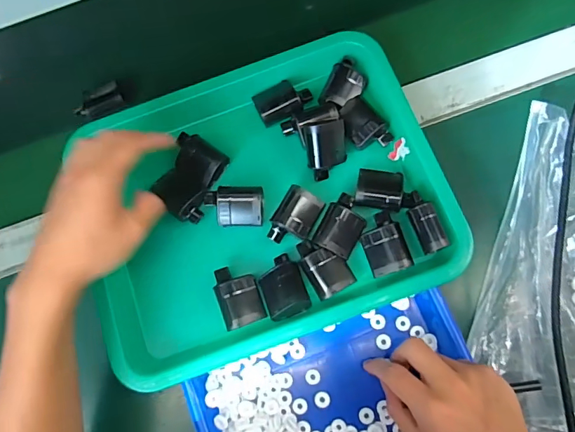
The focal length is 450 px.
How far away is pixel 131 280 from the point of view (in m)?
0.419

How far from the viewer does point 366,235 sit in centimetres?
40.3

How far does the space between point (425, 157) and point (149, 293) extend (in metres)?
0.286

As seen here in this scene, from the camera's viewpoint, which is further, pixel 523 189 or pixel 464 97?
pixel 464 97

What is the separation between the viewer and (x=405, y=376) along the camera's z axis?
1.179 ft

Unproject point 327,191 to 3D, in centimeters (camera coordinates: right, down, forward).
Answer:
(3.8, -2.4, 42.4)

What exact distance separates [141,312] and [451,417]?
0.912 ft

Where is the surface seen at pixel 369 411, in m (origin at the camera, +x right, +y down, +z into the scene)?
(0.076, 0.179, 0.409)

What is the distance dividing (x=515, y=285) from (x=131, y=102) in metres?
0.442

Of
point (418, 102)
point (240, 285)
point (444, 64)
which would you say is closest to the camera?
point (240, 285)

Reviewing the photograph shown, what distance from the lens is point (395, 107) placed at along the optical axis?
424mm

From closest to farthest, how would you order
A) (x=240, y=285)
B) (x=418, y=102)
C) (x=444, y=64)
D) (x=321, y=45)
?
(x=240, y=285) < (x=321, y=45) < (x=418, y=102) < (x=444, y=64)

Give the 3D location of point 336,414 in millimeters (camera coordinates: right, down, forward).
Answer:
(45, 182, 408)

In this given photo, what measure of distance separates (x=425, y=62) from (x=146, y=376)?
478 mm

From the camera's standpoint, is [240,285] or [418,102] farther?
[418,102]

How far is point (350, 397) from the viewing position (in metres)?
0.413

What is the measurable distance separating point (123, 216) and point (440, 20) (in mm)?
440

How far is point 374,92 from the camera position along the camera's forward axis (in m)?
0.437

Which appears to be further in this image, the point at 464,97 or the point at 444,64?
the point at 444,64

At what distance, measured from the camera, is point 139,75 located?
0.505 metres

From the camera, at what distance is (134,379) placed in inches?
14.74

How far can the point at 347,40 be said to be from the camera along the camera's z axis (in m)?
0.437
